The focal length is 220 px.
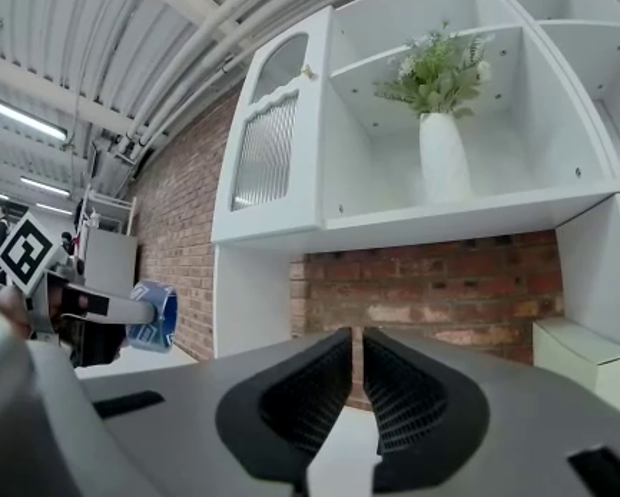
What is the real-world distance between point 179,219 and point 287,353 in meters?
1.757

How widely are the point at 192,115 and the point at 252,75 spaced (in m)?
1.827

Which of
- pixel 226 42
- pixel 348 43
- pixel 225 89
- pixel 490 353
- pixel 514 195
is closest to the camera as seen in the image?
pixel 514 195

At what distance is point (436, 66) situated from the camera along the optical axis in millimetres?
230

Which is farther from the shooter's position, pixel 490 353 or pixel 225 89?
pixel 225 89

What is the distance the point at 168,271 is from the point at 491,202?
1.884m

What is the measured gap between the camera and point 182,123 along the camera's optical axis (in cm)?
199.9

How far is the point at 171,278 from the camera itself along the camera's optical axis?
59.22 inches

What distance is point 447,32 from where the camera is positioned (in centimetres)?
20.4

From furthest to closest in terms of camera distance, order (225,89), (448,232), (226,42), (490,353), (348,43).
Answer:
(225,89)
(226,42)
(348,43)
(490,353)
(448,232)

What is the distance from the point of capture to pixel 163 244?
5.578ft

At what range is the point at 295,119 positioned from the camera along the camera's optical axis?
1.250 ft

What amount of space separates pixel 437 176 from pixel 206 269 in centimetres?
119.1

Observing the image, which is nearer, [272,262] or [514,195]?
[514,195]

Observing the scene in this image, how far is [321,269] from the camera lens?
71.2 cm

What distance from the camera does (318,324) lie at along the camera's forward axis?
699mm

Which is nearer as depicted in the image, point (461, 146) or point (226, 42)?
point (461, 146)

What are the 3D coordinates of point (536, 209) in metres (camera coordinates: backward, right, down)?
(-0.179, 0.283, -0.042)

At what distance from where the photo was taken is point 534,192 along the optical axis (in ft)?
0.515

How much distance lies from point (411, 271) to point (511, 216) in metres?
0.333

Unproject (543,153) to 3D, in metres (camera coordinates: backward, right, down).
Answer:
(-0.230, 0.424, -0.168)

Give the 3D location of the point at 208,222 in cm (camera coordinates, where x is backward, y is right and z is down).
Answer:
(-123.4, -59.1, -13.8)

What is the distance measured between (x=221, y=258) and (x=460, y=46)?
0.639 metres
